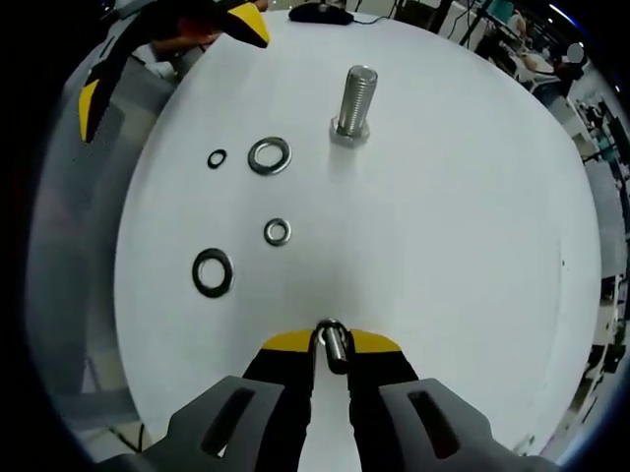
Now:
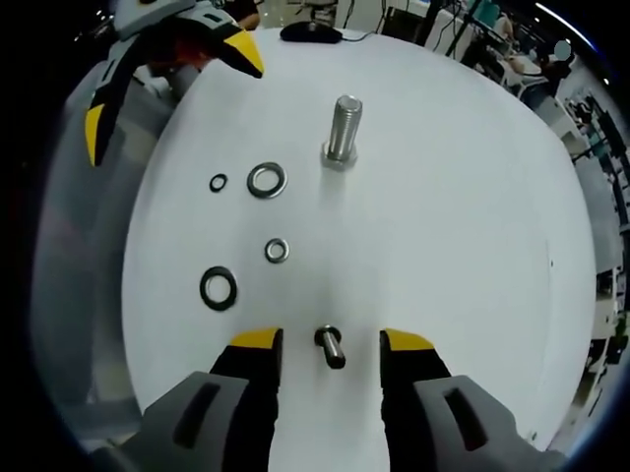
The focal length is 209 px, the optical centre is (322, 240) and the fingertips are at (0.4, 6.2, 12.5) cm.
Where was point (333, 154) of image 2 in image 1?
[343, 129]
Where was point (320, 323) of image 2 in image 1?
[324, 314]
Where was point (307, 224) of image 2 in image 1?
[312, 204]
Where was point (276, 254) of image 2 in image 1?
[277, 236]
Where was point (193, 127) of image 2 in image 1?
[195, 103]
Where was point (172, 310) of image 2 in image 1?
[163, 296]
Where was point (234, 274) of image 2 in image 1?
[230, 257]
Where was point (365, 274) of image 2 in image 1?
[373, 262]
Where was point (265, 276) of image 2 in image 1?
[264, 260]
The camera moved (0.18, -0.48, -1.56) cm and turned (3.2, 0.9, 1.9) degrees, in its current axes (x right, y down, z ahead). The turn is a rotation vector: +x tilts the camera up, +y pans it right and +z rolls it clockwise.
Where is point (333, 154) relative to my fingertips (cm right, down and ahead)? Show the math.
Match in image 1: (343, 129)
Lens distortion: too large to triangulate
Depth ≈ 16.4 cm
Right of the camera ≈ 0.9 cm
Down from the camera ≈ -7.1 cm
Offset = (right, down, depth) - fingertips = (0.9, -7.1, 16.4) - (0.4, 6.2, 12.5) = (0.5, -13.3, 3.9) cm
Between the fingers? no
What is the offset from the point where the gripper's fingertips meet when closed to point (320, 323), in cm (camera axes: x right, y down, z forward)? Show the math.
Match in image 1: (324, 314)
Lens distortion: small
With the camera's turn undone = (324, 314) rotated by (-3.2, -0.9, -1.9) degrees = (323, 327)
Parallax in y = 327 - 323 = 4 px, too small to triangulate
Depth ≈ 14.8 cm
Right of the camera ≈ -0.2 cm
Down from the camera ≈ 6.2 cm
Offset = (right, down, depth) - fingertips = (-0.2, 6.2, 14.8) - (0.4, 6.2, 12.5) = (-0.6, 0.0, 2.3) cm
Between the fingers? no
